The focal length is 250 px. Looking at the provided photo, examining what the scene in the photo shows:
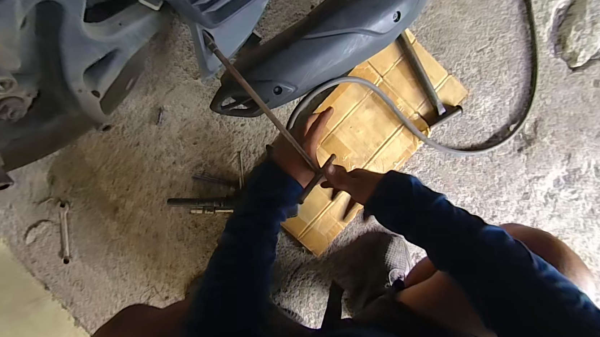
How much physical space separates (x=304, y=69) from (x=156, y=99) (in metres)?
0.410

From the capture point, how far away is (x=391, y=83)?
68.5 cm

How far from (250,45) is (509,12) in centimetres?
72.5

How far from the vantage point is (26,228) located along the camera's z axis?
2.163 feet

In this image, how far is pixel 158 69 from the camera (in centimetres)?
65.8

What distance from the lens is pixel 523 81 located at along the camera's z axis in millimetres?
720

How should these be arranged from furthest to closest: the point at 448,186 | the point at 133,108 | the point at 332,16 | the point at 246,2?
the point at 448,186
the point at 133,108
the point at 332,16
the point at 246,2

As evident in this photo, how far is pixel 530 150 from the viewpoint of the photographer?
29.19 inches

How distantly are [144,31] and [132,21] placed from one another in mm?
24

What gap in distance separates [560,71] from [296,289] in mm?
982

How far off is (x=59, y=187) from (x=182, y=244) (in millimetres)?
346

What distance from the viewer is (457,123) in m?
0.718

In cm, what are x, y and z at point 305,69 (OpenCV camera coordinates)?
(1.2, -20.5, 52.5)

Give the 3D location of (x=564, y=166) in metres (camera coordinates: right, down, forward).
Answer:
(0.785, -0.007, 0.752)

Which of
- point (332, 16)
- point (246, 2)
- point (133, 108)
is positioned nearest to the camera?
point (246, 2)

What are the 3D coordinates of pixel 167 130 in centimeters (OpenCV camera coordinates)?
(-35.1, -10.2, 67.0)

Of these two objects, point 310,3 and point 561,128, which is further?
point 561,128

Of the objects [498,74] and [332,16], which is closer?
[332,16]

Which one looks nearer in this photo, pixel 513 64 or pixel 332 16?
pixel 332 16

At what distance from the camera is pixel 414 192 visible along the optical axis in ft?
1.094

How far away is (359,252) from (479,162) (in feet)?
1.419

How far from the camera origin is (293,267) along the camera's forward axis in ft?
2.321

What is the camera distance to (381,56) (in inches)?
26.36
